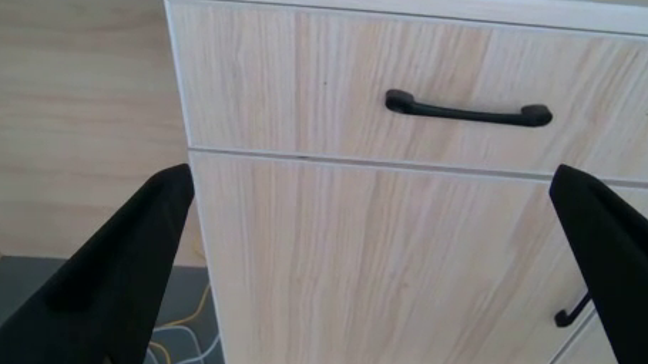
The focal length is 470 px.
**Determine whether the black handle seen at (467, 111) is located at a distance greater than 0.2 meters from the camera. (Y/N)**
Y.

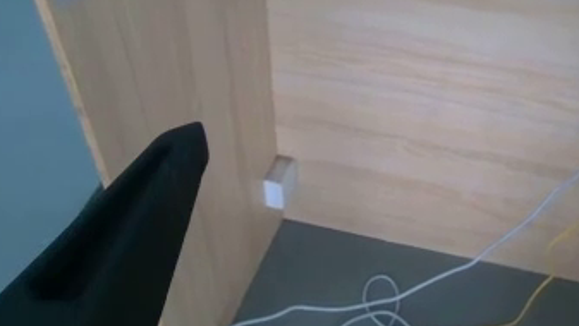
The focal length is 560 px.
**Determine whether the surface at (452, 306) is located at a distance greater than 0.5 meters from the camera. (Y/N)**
Y.

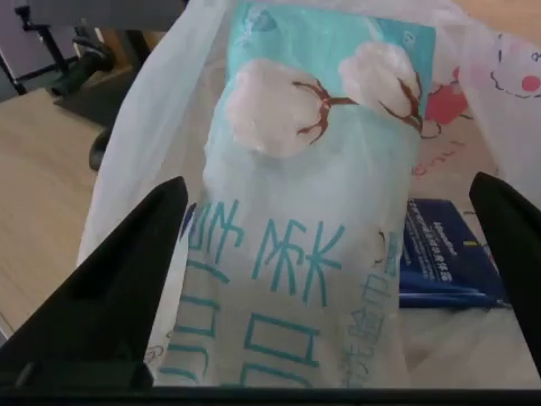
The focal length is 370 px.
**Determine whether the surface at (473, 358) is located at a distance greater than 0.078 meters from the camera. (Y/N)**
Y.

